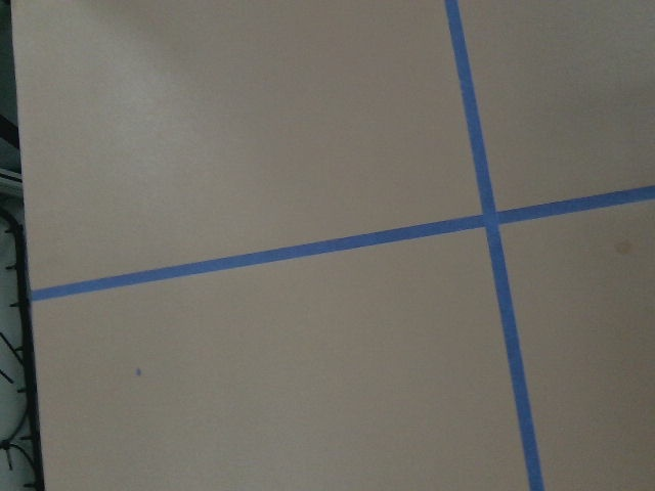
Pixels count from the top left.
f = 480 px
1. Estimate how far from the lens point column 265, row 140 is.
approx. 40 cm
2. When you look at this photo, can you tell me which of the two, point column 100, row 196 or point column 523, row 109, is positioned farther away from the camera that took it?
point column 100, row 196
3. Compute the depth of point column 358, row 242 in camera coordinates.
approx. 38 cm
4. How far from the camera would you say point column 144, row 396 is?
approx. 40 cm
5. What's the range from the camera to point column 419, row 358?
approx. 36 cm
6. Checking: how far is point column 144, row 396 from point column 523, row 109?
approx. 38 cm
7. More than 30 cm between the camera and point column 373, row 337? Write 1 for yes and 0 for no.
1
